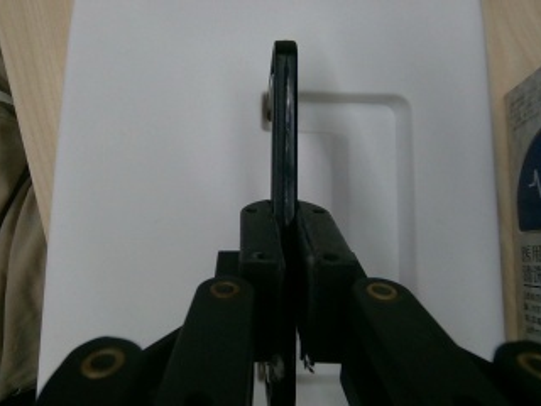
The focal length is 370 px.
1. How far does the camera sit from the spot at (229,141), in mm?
194 millimeters
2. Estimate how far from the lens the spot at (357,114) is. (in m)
0.19 meters
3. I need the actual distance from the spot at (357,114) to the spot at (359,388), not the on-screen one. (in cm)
15 centimeters
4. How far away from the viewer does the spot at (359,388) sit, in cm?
7 centimeters
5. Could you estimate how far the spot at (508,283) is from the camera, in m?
0.18 meters
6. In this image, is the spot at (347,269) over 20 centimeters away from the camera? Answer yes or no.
No
